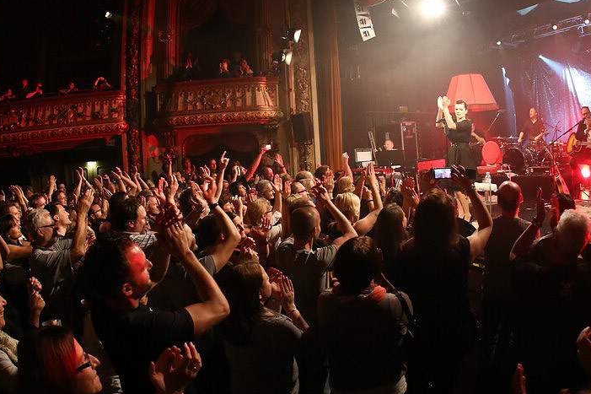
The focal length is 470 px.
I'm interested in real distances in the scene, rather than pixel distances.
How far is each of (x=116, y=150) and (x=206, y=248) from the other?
12854mm

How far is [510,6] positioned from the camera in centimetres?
1013

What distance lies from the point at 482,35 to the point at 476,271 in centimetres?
1086

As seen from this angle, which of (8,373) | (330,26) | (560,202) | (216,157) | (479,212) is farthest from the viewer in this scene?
(216,157)

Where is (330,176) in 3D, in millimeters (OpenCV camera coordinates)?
(506, -291, 6570)

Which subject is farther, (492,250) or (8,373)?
(492,250)

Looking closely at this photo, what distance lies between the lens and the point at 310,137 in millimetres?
11755

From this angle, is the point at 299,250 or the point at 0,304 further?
the point at 299,250

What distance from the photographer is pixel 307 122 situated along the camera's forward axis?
11572 mm

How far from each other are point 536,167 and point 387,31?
5.52m

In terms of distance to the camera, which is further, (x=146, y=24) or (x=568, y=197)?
(x=146, y=24)

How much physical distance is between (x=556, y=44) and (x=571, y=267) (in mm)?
13035

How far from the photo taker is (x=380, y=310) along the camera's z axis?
207 centimetres

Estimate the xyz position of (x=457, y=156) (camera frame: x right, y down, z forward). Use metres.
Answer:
(2.68, -0.67, 7.59)

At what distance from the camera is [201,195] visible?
11.0ft

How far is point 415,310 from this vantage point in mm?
2506

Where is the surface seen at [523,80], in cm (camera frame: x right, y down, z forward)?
(692, -353, 1375)

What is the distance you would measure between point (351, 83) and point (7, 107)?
9874 mm

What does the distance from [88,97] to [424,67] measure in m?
9.85

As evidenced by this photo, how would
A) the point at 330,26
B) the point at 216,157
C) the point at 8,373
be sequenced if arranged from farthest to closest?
the point at 216,157 > the point at 330,26 > the point at 8,373

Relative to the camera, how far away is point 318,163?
41.2 ft

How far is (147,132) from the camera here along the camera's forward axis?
12984mm

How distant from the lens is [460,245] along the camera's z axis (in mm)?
2479
